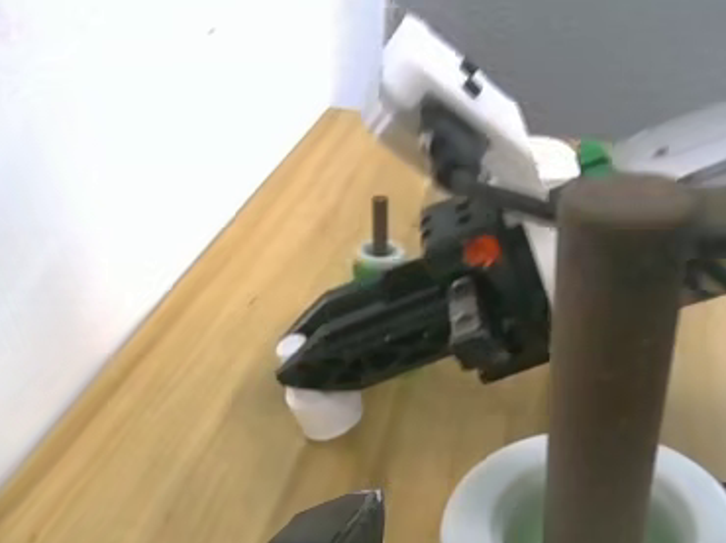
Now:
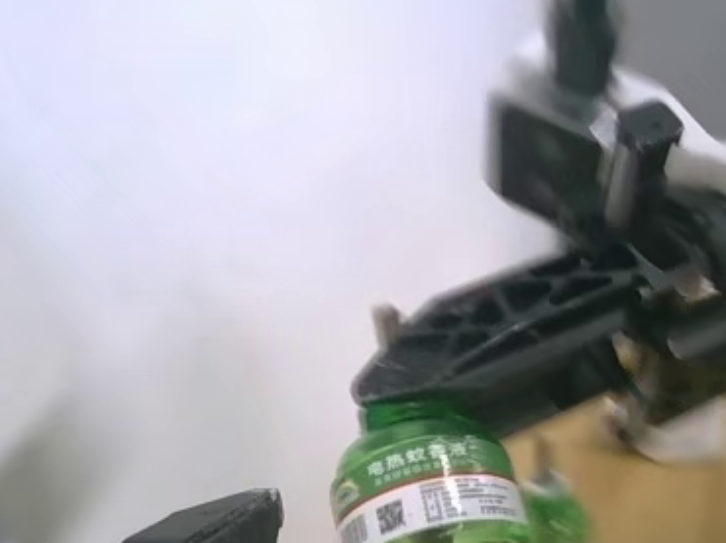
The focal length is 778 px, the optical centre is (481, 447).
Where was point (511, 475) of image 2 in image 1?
moved
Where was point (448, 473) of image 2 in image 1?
moved
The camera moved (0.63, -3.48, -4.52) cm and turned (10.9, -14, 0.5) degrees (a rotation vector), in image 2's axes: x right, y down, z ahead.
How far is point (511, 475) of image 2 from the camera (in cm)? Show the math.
Same point in image 1: it moved, so can't triangulate
Estimated depth ≈ 17.3 cm
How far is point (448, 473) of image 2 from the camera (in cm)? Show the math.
Same point in image 1: it moved, so can't triangulate
Estimated depth ≈ 16.4 cm
